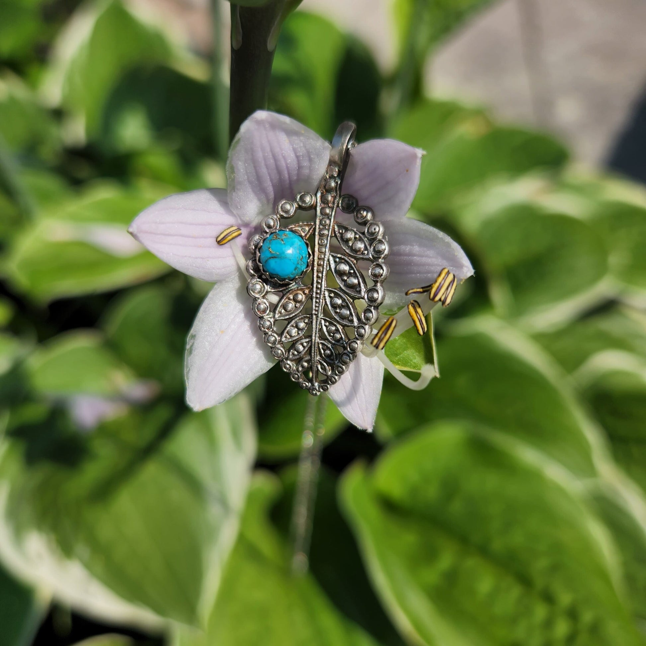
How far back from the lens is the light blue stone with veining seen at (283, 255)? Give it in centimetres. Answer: About 12.7 centimetres.
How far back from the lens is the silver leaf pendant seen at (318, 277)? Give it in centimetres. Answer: About 13.0 centimetres.
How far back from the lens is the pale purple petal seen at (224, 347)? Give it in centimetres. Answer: About 13.2 centimetres.
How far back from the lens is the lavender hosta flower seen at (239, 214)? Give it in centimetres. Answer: About 13.3 centimetres.
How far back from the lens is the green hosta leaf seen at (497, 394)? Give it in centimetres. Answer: About 23.5 centimetres.
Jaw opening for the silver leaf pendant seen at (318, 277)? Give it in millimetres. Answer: 20 millimetres
